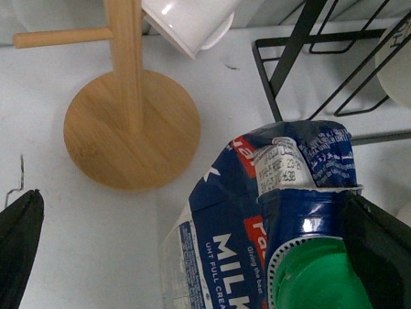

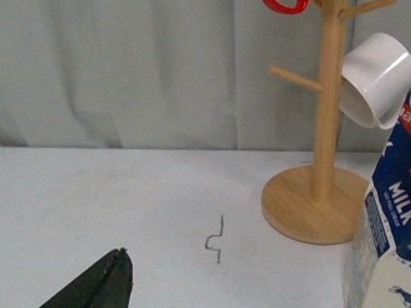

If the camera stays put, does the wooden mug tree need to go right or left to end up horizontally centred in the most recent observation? left
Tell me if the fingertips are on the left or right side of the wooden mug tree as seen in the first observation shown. right
